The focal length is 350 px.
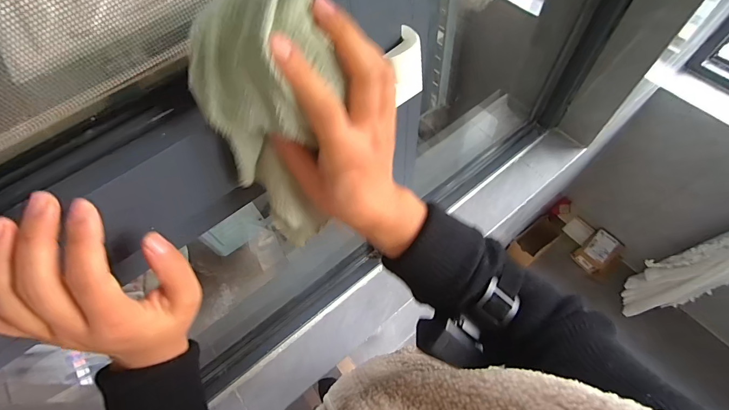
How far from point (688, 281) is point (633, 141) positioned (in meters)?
0.473

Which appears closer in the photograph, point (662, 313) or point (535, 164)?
point (535, 164)

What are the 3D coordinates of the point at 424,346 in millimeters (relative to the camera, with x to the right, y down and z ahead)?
(50, 118, 287)

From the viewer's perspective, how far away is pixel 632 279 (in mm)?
1257

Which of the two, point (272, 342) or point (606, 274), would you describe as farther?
point (606, 274)

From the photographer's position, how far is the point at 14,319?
19.4 centimetres

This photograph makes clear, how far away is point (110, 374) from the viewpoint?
10.41 inches

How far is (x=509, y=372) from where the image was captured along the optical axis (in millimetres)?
245

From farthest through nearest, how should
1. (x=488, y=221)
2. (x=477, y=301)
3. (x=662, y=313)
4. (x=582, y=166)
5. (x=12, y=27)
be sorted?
(x=662, y=313), (x=582, y=166), (x=488, y=221), (x=12, y=27), (x=477, y=301)

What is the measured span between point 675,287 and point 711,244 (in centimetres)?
21.3

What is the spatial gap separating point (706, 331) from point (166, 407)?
175.5 cm

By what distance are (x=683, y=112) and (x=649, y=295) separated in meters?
0.659

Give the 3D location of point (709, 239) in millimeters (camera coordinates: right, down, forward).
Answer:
(1011, 100, 1010)

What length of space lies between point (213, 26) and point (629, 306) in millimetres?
1614

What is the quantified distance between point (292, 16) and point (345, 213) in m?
0.134

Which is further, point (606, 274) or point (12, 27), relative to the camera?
point (606, 274)

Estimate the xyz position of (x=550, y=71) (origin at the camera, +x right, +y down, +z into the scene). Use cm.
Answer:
(40.9, -29.3, 76.8)

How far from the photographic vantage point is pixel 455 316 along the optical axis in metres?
0.300

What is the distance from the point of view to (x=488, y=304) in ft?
0.942

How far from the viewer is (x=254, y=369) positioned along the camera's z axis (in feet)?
2.208

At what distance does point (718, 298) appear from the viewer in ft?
3.472

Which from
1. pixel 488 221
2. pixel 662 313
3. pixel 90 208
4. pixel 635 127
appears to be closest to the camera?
pixel 90 208

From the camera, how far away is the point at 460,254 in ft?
0.947
